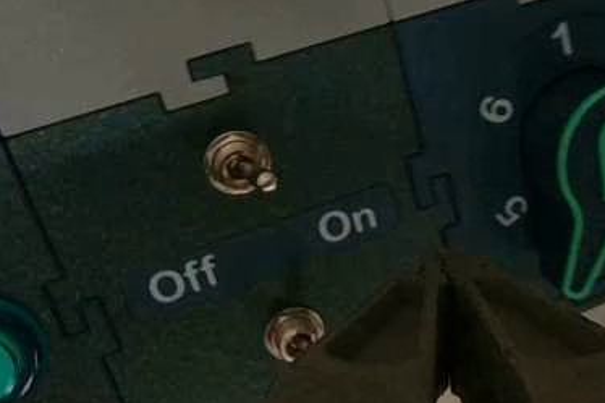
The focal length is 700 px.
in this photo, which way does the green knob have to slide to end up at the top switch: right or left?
Left
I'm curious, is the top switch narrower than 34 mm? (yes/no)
Yes
